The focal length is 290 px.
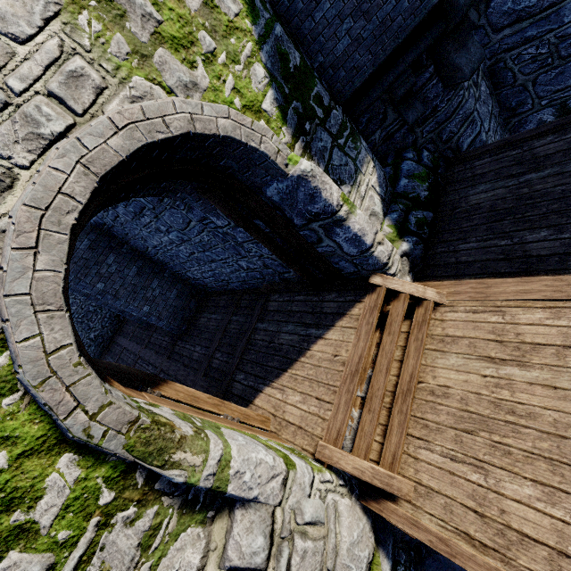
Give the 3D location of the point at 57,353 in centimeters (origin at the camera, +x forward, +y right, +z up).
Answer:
(189, -151, -45)

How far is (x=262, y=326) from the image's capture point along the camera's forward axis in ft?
19.9

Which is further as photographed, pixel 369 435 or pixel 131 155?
pixel 369 435

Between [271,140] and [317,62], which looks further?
[317,62]

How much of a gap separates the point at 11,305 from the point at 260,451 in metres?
2.39

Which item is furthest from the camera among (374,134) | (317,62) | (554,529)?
(374,134)

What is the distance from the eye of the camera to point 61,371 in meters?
1.90

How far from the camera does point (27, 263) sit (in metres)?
1.82

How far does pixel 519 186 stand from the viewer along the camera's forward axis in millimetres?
4281

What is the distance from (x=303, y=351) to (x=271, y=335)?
1042 millimetres

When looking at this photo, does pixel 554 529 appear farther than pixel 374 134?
No

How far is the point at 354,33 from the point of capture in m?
3.93

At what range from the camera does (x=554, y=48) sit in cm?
560

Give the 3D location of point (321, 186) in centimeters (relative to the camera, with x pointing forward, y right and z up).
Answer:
(346, 44, 121)

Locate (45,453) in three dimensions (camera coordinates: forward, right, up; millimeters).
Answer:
(1934, -1622, -1139)

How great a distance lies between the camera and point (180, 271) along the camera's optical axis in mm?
9617

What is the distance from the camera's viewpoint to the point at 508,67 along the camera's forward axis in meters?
6.10

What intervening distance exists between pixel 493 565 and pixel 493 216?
4170mm

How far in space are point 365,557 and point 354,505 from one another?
1.54 feet

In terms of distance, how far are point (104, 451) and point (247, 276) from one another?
566cm

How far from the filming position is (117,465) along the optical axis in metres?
2.20

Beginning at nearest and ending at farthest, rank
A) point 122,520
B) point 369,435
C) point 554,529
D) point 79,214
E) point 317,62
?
point 79,214 < point 122,520 < point 554,529 < point 369,435 < point 317,62

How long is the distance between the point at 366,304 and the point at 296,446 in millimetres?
2271
